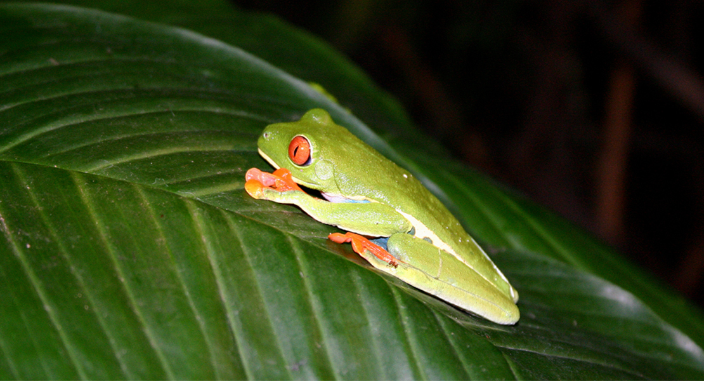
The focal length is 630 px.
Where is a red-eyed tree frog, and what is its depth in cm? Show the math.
Location: (380, 214)
Edges: (264, 129), (517, 311)
Size in the image = √((517 - 264)² + (311 - 129)²) = 312 px
True size ≈ 5.7 cm
Depth = focal length · true size / size in the image = 630 · 5.7 / 312 = 11.5 cm
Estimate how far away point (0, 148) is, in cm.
9.2
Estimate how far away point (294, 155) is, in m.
0.115
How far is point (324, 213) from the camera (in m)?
0.108
